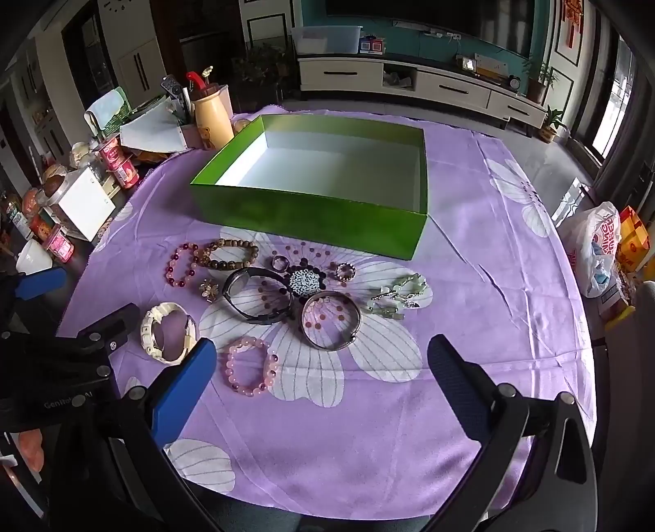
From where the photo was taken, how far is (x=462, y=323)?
0.765 feet

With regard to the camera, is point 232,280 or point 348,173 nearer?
point 232,280

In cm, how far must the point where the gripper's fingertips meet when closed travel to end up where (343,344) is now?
10.9

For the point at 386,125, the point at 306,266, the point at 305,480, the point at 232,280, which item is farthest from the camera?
the point at 386,125

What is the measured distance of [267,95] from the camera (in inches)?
57.36

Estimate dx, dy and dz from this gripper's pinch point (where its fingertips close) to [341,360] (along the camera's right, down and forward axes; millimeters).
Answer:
(15, 51, 94)

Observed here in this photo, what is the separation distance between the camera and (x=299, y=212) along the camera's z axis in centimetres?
26.3

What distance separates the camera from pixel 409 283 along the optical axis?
264mm

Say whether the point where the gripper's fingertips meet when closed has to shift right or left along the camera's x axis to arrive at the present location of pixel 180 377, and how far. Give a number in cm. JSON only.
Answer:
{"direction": "left", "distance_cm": 5.4}

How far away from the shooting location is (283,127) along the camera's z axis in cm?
38.8

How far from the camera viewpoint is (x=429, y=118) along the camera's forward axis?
1451 millimetres

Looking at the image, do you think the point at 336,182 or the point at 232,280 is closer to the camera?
the point at 232,280

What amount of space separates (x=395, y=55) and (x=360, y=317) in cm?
200.7

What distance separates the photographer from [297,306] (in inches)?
10.16

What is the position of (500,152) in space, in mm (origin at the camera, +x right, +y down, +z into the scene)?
(410, -264, 432)

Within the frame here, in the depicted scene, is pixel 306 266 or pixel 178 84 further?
pixel 178 84

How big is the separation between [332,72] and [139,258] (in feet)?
5.914

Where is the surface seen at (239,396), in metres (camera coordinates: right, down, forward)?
(-0.079, 0.122, 0.205)

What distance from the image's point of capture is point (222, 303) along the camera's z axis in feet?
0.858

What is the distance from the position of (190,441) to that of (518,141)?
94.77 inches

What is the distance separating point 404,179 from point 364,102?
65.39 inches

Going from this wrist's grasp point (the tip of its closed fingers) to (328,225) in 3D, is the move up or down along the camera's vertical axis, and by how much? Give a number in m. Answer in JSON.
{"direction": "up", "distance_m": 0.080}

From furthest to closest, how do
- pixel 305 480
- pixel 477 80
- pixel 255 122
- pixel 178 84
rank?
pixel 477 80 > pixel 178 84 > pixel 255 122 > pixel 305 480

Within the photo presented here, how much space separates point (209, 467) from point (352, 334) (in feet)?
0.642

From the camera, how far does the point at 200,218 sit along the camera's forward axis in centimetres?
33.7

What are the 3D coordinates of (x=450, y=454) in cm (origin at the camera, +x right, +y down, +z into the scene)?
(11.7, 17.2, 16.0)

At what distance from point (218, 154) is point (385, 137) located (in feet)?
0.836
